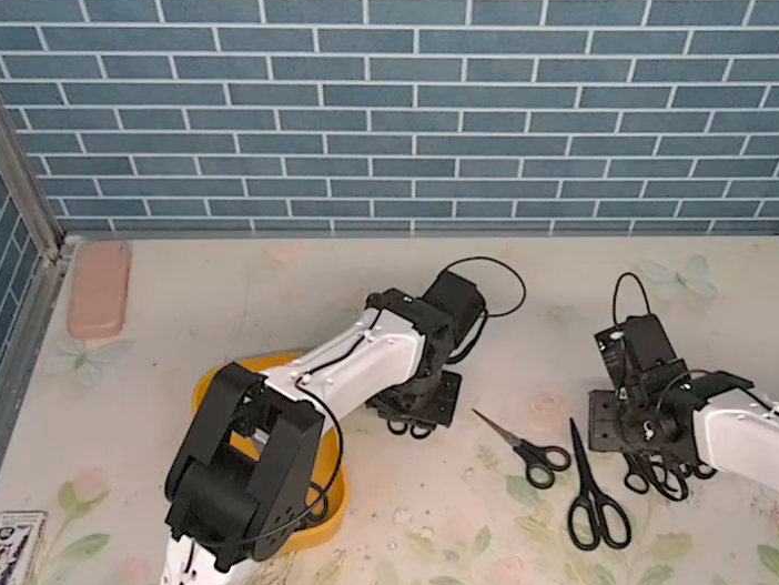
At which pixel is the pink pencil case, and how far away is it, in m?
(98, 291), 1.136 m
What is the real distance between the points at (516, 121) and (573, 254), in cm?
23.3
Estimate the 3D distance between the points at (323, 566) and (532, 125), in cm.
63.4
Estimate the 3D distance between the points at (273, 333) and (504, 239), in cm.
38.5
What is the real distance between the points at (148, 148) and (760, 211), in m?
0.911
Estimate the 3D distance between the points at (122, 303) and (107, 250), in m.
0.111
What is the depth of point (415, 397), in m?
0.892
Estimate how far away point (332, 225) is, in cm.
126.9
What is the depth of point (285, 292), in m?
1.200
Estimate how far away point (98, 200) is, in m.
1.224
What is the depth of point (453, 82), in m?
1.067
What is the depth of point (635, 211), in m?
1.243
